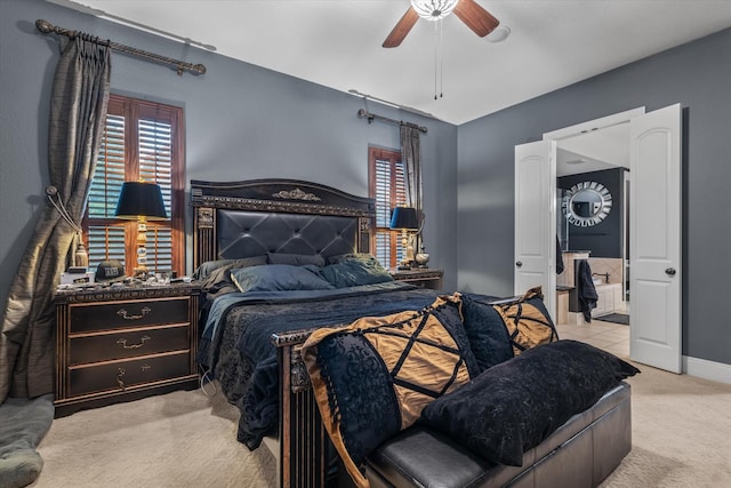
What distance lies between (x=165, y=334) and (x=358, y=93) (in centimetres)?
326

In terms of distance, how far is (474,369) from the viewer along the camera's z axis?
1.52 meters

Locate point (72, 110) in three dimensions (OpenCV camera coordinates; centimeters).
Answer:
(-217, -99, 258)

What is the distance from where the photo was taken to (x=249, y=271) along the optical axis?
108 inches

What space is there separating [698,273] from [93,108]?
5234 millimetres

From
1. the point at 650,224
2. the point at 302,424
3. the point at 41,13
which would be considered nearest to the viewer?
the point at 302,424

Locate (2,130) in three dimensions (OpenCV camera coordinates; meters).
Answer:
(-2.57, -0.80, 2.47)

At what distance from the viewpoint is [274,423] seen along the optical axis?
1.38 m

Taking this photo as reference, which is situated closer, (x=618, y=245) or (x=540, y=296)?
(x=540, y=296)

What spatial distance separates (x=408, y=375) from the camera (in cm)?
129

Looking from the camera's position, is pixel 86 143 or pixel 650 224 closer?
pixel 86 143

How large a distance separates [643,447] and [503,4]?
308 centimetres

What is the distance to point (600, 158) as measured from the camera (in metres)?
6.11

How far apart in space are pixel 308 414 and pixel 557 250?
4.55 meters

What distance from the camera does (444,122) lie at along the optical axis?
5195 millimetres

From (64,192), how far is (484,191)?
4.61m

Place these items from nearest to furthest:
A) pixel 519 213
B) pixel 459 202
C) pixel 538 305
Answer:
pixel 538 305
pixel 519 213
pixel 459 202

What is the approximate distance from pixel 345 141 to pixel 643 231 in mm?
3237

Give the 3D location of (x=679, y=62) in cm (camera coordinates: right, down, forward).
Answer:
(289, -167, 321)

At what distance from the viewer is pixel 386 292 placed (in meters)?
2.89

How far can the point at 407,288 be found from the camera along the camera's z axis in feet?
9.98

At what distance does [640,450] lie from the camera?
6.37 ft

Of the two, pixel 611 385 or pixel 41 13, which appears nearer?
pixel 611 385
